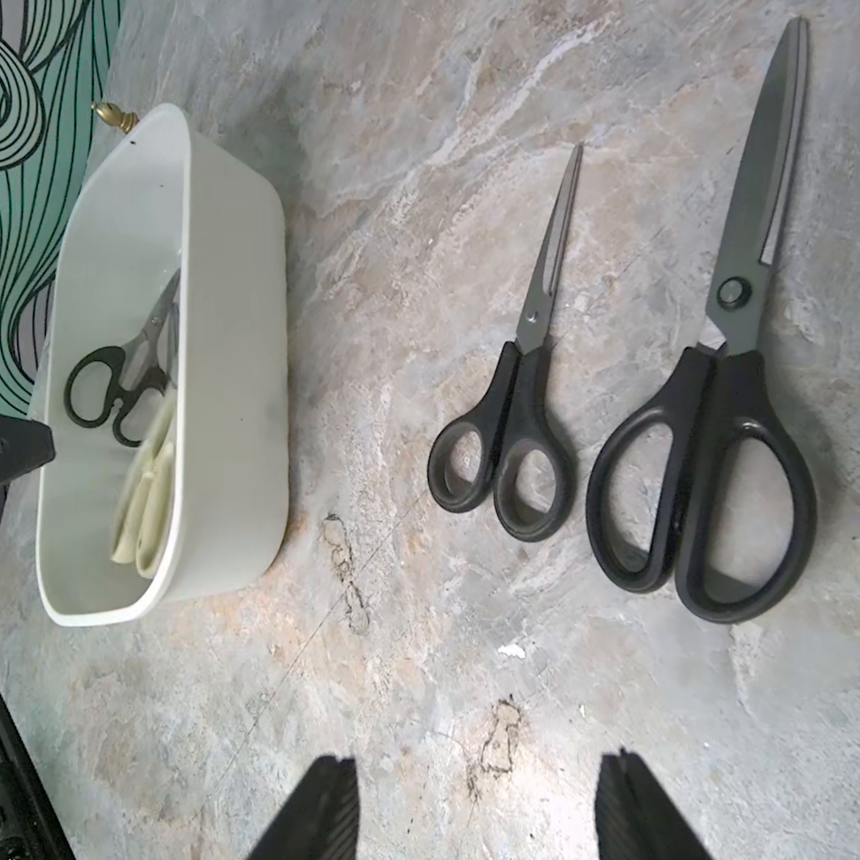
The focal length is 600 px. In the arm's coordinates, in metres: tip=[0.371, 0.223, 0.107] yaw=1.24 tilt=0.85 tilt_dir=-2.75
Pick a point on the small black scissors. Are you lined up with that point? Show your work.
Small black scissors: at (134, 362)
Going straight down, the gripper lands at: (681, 670)
Gap right in the picture ≈ -0.332 m
Gap up in the picture ≈ 0.138 m
Picture right, in the arm's axes = (cos(yaw), sin(yaw)) = (cos(1.24), sin(1.24)) = (0.325, 0.946)
Picture up, in the arm's axes = (-sin(yaw), cos(yaw)) = (-0.946, 0.325)
Move = gap right * picture right + gap up * picture up = -0.332 * (0.325, 0.946) + 0.138 * (-0.946, 0.325) = (-0.238, -0.269) m
Target = tip + move = (0.371, 0.223) + (-0.238, -0.269) = (0.133, -0.046) m
Distance to move = sqrt((-0.238)^2 + (-0.269)^2) = 0.359 m
Lined up (within 0.02 m)? 0.359 >= 0.02, so no
